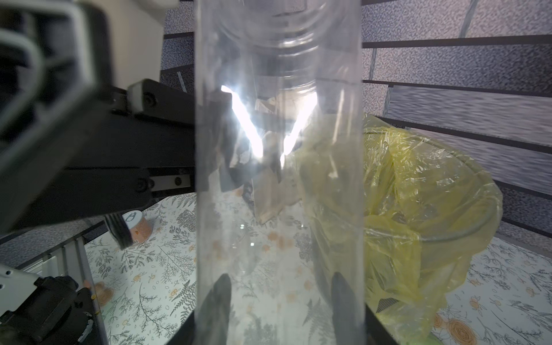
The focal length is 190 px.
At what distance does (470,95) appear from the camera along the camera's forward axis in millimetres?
430

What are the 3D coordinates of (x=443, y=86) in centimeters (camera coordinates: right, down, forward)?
(39.0, -19.4, 45.6)

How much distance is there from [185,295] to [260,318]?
46.9cm

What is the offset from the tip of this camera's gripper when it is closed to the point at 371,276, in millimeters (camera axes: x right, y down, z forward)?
(111, 64, 137)

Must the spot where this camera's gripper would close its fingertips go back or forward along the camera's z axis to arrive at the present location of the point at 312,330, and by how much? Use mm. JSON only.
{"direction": "back", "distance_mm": 30}

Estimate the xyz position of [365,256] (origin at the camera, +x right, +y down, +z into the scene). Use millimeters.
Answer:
(100, 87, 221)

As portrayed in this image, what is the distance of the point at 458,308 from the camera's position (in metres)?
0.369

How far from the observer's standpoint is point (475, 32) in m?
0.387

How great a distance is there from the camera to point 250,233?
69 mm

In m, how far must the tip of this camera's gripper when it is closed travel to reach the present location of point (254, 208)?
0.047

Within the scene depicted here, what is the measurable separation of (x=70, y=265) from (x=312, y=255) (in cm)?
76.0

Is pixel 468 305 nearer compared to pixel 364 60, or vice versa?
pixel 468 305

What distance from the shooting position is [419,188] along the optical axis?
326 mm

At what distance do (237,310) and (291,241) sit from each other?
28 millimetres

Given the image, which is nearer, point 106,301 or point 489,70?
point 489,70

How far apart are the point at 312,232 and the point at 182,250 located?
565 mm

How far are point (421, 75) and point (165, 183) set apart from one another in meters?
0.599

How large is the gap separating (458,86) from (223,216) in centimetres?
60.0

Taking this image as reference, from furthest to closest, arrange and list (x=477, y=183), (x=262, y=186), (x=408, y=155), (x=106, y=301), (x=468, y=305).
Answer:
1. (x=106, y=301)
2. (x=468, y=305)
3. (x=408, y=155)
4. (x=477, y=183)
5. (x=262, y=186)

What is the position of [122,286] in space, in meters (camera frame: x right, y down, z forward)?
(-0.377, 0.252, 0.465)

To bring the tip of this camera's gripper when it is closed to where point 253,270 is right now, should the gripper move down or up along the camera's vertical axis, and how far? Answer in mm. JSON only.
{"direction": "up", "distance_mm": 19}

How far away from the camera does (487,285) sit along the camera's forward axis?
0.396m

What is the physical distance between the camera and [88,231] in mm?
612

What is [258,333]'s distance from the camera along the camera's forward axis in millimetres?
64

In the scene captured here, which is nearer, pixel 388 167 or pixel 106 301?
pixel 388 167

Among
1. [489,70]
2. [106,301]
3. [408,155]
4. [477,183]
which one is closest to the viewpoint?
[477,183]

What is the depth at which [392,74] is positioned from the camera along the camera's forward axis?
510 millimetres
